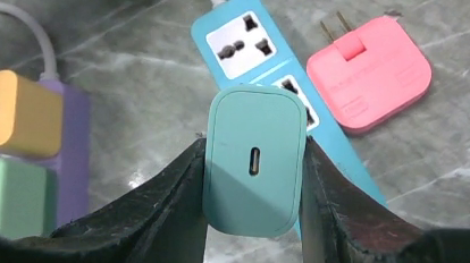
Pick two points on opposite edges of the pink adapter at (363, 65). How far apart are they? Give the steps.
Physical size ≈ 6.3 cm
Endpoints: (320, 93), (408, 37)
Size in pixels = √((408 − 320)² + (93 − 37)²) = 104 px
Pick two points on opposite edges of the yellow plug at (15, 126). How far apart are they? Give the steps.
Physical size ≈ 4.1 cm
Endpoints: (12, 153), (21, 78)
Size in pixels = √((21 − 12)² + (153 − 78)²) = 76 px
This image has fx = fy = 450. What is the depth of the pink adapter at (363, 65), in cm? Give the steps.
Distance from the camera = focal length × physical size ÷ size in pixels = 450 × 6.3 ÷ 104 = 27.3 cm
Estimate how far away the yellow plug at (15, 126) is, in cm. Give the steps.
Distance from the camera = focal length × physical size ÷ size in pixels = 450 × 4.1 ÷ 76 = 24.3 cm
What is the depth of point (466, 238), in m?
0.034
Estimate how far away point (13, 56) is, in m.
0.334
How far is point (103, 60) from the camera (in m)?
0.319
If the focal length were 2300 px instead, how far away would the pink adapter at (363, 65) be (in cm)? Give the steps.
Distance from the camera = focal length × physical size ÷ size in pixels = 2300 × 6.3 ÷ 104 = 139.3 cm
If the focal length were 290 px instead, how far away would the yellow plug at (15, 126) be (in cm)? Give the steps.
Distance from the camera = focal length × physical size ÷ size in pixels = 290 × 4.1 ÷ 76 = 15.6 cm
